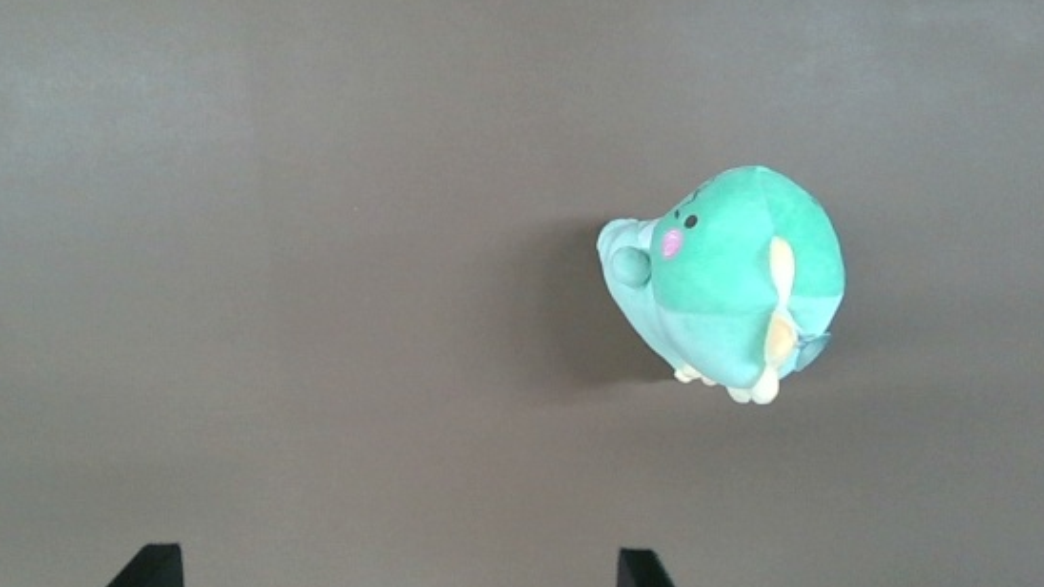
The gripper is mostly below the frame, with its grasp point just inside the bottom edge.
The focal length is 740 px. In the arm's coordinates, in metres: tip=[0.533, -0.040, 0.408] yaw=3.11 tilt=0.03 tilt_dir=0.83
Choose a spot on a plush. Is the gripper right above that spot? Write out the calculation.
Plush: pixel (728, 284)
Going straight down, the gripper lands at: (446, 303)
Offset right in the picture ≈ 0.154 m
Offset up in the picture ≈ 0.033 m
Picture right, in the arm's axes = (cos(yaw), sin(yaw)) = (cos(3.11), sin(3.11)) = (-1.000, 0.032)
Picture up, in the arm's axes = (-sin(yaw), cos(yaw)) = (-0.032, -1.000)
Move = offset right × picture right + offset up × picture up = 0.154 × (-1.000, 0.032) + 0.033 × (-0.032, -1.000) = (-0.155, -0.028) m
New position = tip + move = (0.533, -0.040) + (-0.155, -0.028) = (0.378, -0.068) m
Distance to move = √((-0.155)² + (-0.028)²) = 0.158 m
Lined up (within 0.02 m)? 0.158 ≥ 0.02, so no
